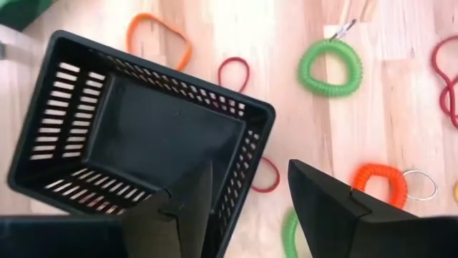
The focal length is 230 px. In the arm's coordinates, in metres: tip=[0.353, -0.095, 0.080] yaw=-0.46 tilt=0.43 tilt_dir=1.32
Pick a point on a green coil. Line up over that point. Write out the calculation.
Green coil: pixel (336, 46)
Going straight down, the gripper lands at: (253, 165)
Offset right in the image ≈ 0.071 m
Offset up in the image ≈ 0.096 m
Image right, in the arm's axes = (cos(yaw), sin(yaw)) = (cos(-0.46), sin(-0.46)) = (0.896, -0.444)
Image up, in the arm's axes = (-sin(yaw), cos(yaw)) = (0.444, 0.896)
Move = offset right × image right + offset up × image up = 0.071 × (0.896, -0.444) + 0.096 × (0.444, 0.896) = (0.106, 0.054) m
Target = tip + move = (0.353, -0.095) + (0.106, 0.054) = (0.459, -0.041) m
Distance to move = √(0.106² + 0.054²) = 0.119 m
Already lined up (within 0.02 m)? 0.119 ≥ 0.02, so no
